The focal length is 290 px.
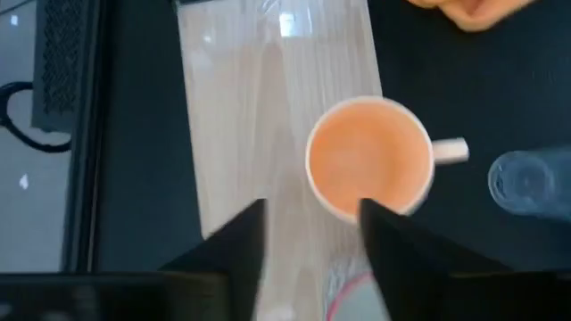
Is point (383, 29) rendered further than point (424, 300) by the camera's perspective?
Yes

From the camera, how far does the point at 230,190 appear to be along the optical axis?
0.947 ft

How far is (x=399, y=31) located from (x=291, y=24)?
0.425 feet

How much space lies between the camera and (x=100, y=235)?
33.3cm

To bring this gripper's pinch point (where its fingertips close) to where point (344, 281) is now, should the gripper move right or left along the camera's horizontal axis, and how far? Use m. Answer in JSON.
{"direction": "right", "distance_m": 0.044}

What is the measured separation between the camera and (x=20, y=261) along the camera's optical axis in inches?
46.85

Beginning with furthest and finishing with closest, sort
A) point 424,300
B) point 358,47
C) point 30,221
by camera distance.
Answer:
point 30,221 > point 358,47 > point 424,300

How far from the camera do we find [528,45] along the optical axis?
318 mm

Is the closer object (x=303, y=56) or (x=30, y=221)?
(x=303, y=56)

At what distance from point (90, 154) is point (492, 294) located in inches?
15.50

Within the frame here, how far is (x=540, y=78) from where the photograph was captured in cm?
31.5

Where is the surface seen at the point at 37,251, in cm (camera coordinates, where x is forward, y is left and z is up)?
(118.7, 103.8, -36.4)

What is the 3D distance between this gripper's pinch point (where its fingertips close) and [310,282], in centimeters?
19.2

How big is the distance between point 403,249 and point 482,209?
0.298 metres

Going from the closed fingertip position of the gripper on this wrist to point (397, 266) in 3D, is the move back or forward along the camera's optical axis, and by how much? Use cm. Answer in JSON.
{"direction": "back", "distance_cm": 3.2}

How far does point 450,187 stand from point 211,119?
26.5 cm

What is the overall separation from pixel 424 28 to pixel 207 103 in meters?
0.258

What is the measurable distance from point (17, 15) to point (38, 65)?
745 mm

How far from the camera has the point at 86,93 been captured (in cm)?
33.8

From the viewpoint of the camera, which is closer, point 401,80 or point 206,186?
point 206,186

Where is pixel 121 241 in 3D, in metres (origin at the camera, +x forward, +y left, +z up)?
(0.330, 0.191, -0.090)

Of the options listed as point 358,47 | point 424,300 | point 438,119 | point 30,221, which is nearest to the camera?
point 424,300

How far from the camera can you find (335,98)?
0.286 meters

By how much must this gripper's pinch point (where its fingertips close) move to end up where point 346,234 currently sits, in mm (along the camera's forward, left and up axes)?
(166, -46, -48)

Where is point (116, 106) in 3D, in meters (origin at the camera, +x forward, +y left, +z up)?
(0.344, 0.206, 0.068)

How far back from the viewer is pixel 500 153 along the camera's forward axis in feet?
1.023

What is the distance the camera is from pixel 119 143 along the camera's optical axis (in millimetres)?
341
